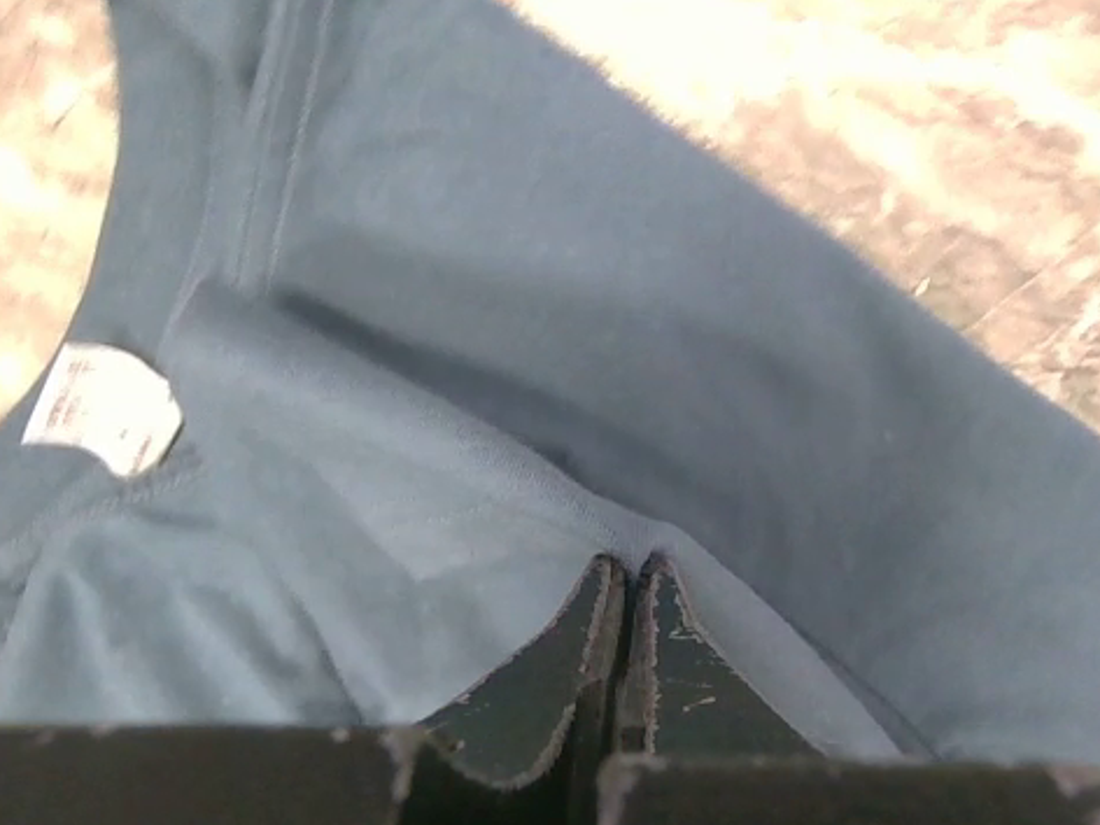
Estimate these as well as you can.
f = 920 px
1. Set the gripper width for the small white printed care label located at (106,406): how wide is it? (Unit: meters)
0.032 meters
